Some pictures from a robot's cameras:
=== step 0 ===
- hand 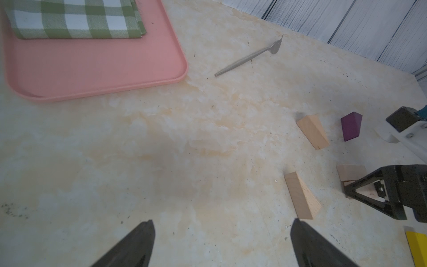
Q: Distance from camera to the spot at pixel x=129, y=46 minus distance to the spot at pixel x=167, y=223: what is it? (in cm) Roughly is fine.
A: 6 cm
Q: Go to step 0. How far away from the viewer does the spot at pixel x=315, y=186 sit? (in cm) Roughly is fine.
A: 26 cm
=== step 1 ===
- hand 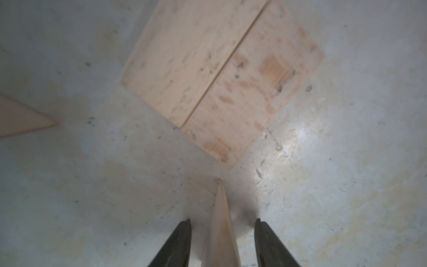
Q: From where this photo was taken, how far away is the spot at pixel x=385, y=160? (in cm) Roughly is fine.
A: 8 cm
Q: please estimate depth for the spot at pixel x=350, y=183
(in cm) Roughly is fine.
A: 9 cm
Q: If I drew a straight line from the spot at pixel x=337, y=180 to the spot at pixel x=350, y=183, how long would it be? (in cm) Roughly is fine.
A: 1 cm
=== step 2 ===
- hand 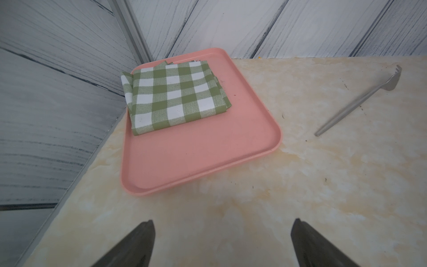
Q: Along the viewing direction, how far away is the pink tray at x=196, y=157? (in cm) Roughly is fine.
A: 20 cm
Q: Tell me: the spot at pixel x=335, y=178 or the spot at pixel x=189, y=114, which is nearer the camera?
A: the spot at pixel x=335, y=178
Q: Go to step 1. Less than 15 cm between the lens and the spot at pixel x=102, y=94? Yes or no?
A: yes
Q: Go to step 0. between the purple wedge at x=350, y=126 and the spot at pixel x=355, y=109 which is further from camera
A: the spot at pixel x=355, y=109
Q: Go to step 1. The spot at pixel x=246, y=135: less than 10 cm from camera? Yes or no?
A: yes
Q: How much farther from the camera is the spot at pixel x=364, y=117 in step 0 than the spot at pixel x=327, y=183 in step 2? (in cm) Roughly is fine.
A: 20 cm
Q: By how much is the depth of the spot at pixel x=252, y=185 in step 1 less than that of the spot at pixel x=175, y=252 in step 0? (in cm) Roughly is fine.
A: 9 cm
